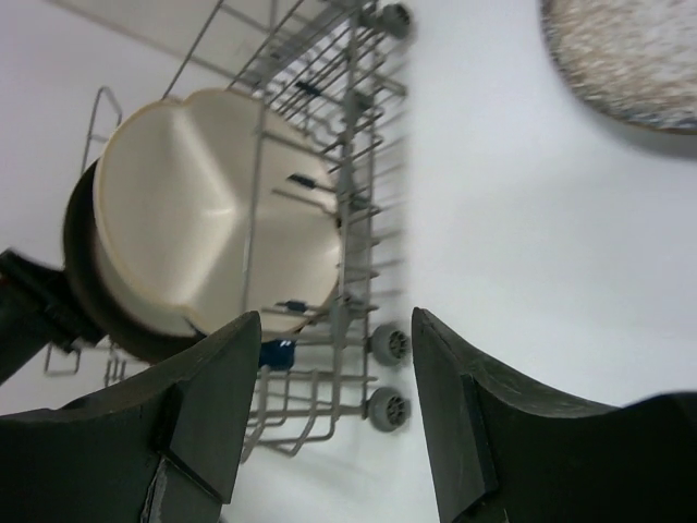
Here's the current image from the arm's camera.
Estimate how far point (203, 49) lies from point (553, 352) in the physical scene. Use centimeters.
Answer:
76.0 centimeters.
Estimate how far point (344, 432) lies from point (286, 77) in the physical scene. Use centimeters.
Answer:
52.6 centimeters.
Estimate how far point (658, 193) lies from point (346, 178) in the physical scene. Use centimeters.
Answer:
21.1 centimeters.
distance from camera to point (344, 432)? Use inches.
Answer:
16.5 inches.
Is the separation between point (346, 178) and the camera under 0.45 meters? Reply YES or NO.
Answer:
YES.
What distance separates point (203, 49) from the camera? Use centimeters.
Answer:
75.5 centimeters.
